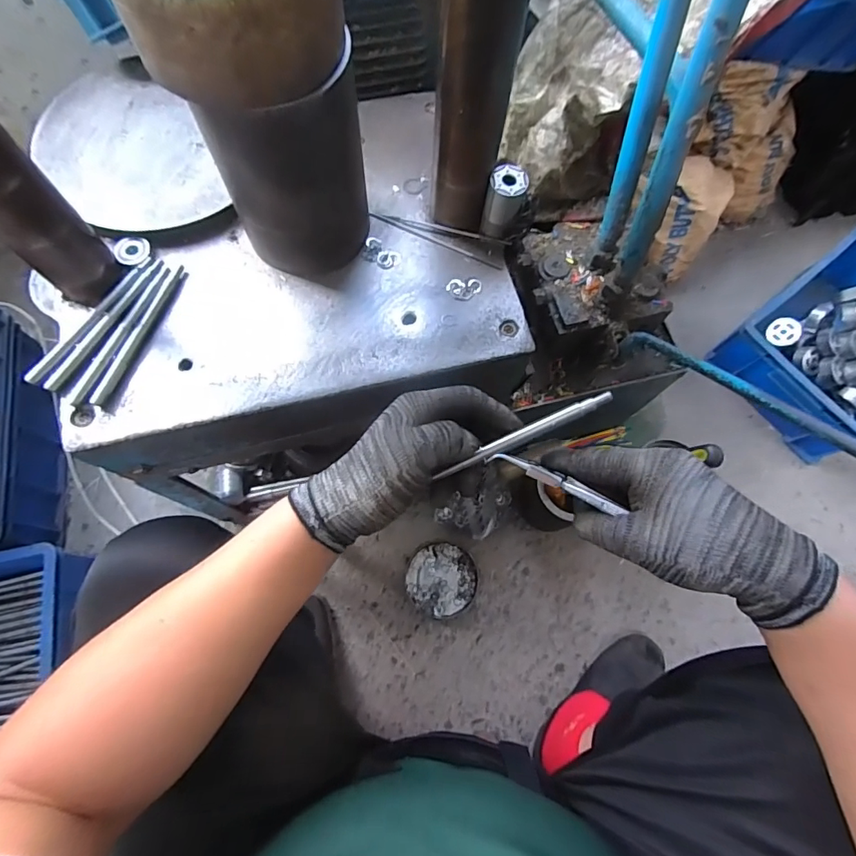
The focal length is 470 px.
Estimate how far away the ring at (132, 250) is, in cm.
49.7
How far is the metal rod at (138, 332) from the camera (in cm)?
46.8
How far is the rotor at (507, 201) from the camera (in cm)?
49.9
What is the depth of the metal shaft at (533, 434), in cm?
34.9
